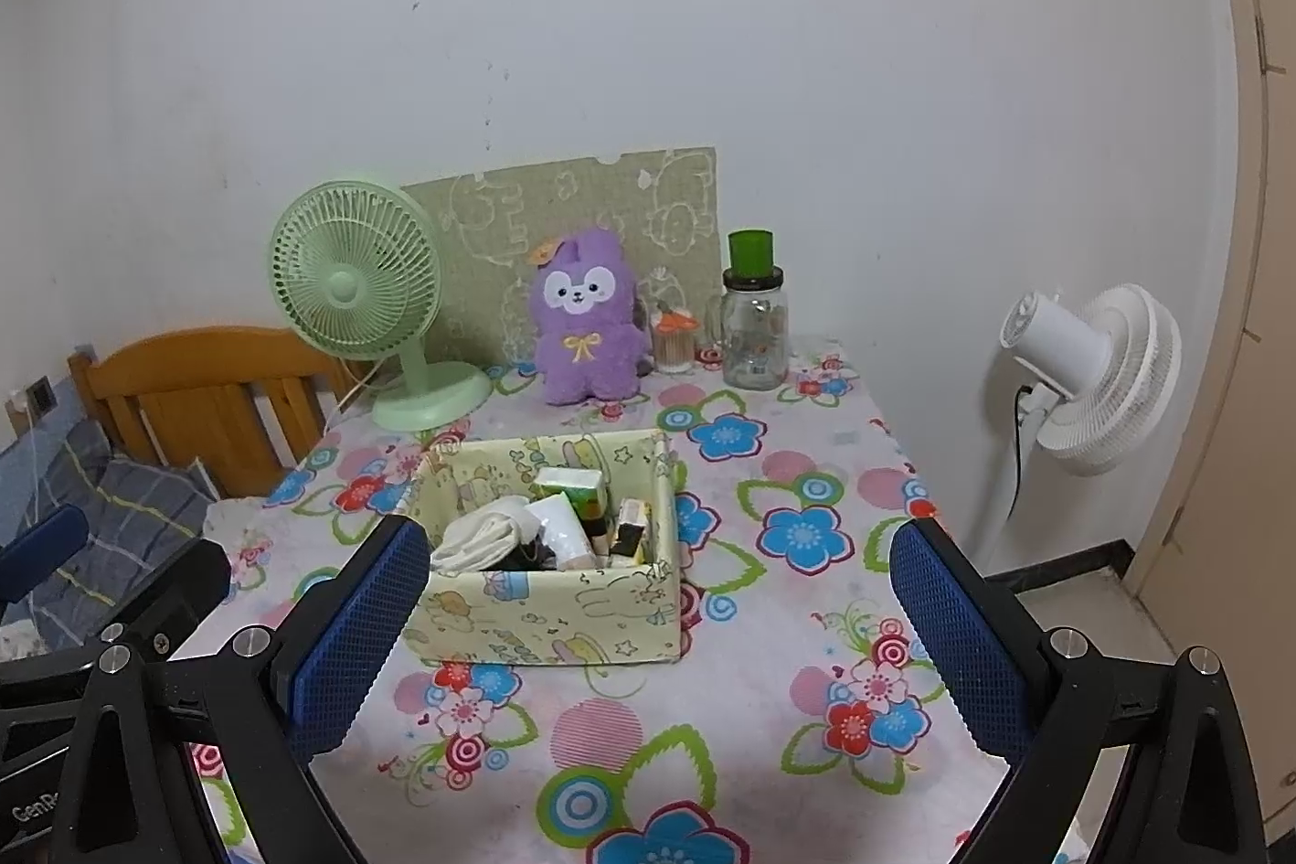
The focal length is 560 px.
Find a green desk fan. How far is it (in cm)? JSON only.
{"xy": [355, 252], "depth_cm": 53.7}
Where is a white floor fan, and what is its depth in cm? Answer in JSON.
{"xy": [1107, 364], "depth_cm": 59.4}
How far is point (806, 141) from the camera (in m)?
0.700
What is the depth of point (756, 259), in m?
0.630
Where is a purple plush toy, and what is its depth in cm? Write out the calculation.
Pixel: (589, 343)
Endpoints: (533, 321), (633, 311)
Size in the image = √((633 - 533)² + (321 - 311)²) = 100 px
Physical size ≈ 12.7 cm
Depth = focal length × physical size / size in the image = 560 × 12.7 / 100 = 71.1 cm
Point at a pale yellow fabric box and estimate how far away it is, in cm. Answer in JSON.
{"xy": [594, 615], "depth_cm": 31.6}
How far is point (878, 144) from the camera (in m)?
0.696
